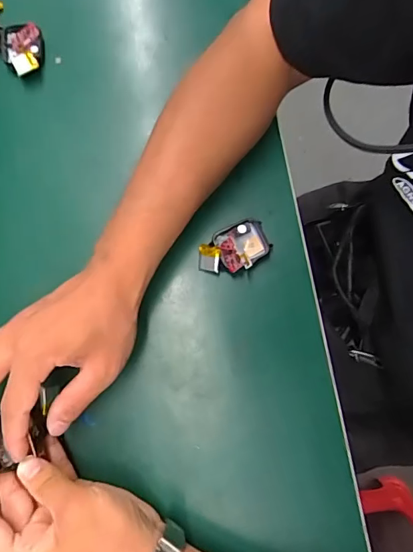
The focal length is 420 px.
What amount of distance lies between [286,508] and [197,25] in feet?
1.476

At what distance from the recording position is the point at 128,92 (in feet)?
1.352

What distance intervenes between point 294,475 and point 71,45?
44.2cm

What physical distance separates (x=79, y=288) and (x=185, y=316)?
99 millimetres

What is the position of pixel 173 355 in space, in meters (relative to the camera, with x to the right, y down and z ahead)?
(-0.028, 0.066, 0.351)

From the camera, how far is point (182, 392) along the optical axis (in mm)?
344

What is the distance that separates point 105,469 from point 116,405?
0.161ft

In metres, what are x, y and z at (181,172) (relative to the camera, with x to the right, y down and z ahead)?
(-0.019, -0.078, 0.319)

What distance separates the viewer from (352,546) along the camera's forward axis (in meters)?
0.322

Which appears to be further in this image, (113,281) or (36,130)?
(36,130)

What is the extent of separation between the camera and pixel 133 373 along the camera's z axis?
344mm

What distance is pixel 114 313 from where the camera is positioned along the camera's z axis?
295 mm

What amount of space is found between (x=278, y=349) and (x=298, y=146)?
90.9cm

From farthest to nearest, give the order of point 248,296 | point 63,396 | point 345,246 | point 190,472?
1. point 345,246
2. point 248,296
3. point 190,472
4. point 63,396

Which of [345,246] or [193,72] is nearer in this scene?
[193,72]

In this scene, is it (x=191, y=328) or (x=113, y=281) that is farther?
(x=191, y=328)

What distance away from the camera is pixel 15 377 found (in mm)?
268

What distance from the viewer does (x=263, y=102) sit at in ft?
1.092

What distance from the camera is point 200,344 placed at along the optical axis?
0.355 meters

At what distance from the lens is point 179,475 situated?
0.330 m

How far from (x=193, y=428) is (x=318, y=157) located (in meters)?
0.988

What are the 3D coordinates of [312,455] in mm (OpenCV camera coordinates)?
(86, 145, 343)

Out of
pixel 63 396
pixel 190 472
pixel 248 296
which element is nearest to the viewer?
pixel 63 396
